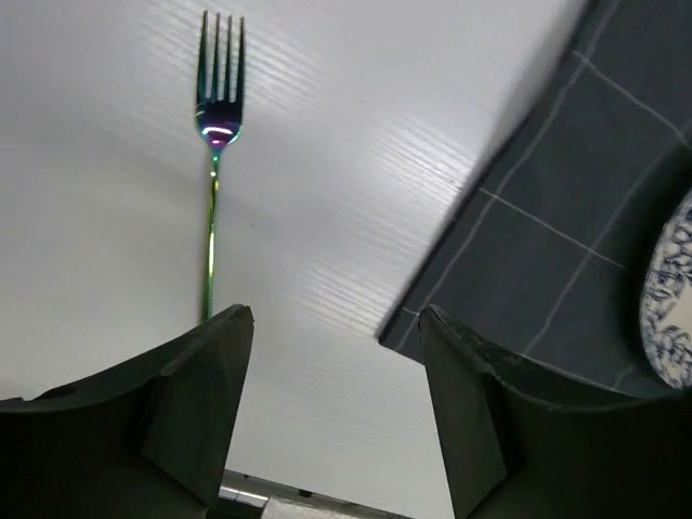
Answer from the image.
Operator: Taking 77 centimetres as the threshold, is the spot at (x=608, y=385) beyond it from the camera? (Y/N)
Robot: N.
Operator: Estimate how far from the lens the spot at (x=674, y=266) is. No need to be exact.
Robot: Roughly 30 centimetres.
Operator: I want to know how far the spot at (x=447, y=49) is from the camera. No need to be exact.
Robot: Roughly 23 centimetres.
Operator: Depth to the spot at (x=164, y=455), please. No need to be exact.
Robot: Roughly 8 centimetres.
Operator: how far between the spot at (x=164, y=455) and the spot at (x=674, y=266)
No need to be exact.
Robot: Roughly 35 centimetres.
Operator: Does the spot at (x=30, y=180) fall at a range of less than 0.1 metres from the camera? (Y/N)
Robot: N.
